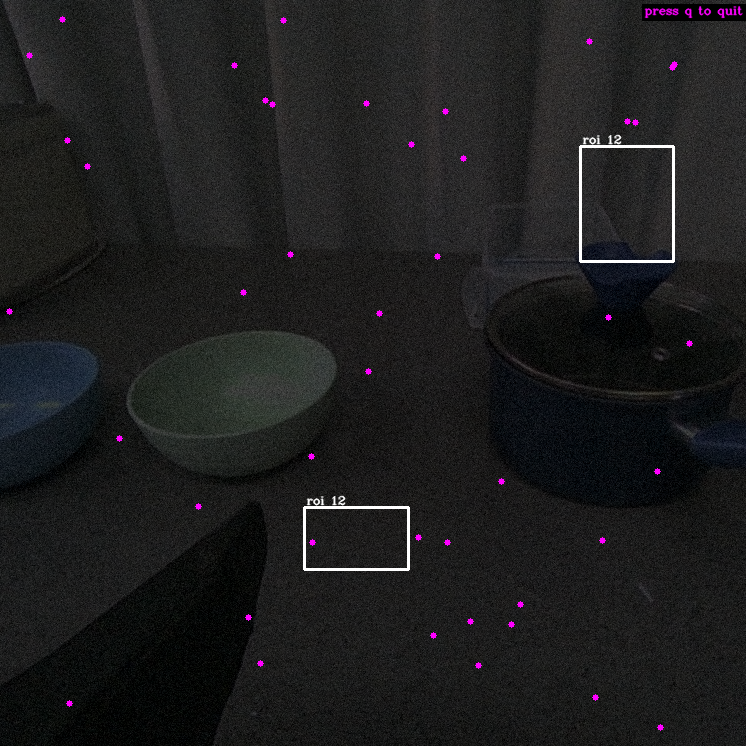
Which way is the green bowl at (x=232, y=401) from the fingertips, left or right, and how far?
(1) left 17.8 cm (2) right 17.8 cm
1

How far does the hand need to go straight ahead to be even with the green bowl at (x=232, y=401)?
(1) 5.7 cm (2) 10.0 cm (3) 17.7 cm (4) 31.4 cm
4

